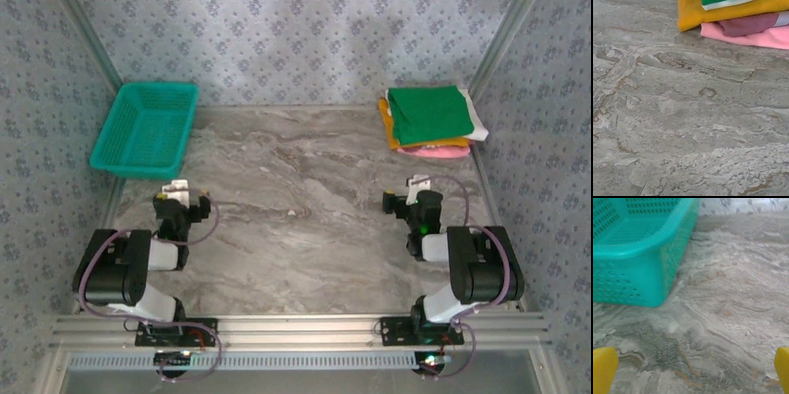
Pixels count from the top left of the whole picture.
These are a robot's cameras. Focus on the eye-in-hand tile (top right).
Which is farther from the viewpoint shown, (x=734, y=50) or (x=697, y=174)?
(x=734, y=50)

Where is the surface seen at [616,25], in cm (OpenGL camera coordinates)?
(-8.1, 7.8, -26.3)

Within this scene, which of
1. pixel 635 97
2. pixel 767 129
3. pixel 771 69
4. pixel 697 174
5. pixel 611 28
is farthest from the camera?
pixel 611 28

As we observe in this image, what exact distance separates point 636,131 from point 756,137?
88 mm

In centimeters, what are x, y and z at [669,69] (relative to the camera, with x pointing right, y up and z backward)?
(-2.0, 2.5, -21.7)

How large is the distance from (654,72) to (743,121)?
0.09 metres

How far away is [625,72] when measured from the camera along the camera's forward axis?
21.4 cm

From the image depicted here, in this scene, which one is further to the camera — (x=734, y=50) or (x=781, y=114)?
(x=734, y=50)

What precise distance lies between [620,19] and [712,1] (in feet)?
0.37

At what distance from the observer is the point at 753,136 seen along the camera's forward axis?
0.562 ft

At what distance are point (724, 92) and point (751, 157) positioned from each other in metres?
0.06

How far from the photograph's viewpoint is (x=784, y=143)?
16.7 centimetres

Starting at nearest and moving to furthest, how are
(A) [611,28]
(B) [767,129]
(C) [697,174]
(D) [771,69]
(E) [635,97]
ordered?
(C) [697,174] < (B) [767,129] < (E) [635,97] < (D) [771,69] < (A) [611,28]

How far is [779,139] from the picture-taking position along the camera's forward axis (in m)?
0.17

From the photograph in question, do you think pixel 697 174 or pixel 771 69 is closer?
pixel 697 174

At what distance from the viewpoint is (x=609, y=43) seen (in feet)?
0.80

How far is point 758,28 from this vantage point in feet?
0.77

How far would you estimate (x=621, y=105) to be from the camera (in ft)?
0.62

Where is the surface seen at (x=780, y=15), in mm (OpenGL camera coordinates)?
(87, 79, -231)

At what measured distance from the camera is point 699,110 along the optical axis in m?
0.19

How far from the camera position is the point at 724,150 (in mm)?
163

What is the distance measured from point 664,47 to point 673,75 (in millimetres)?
42

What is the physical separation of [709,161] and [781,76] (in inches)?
4.32
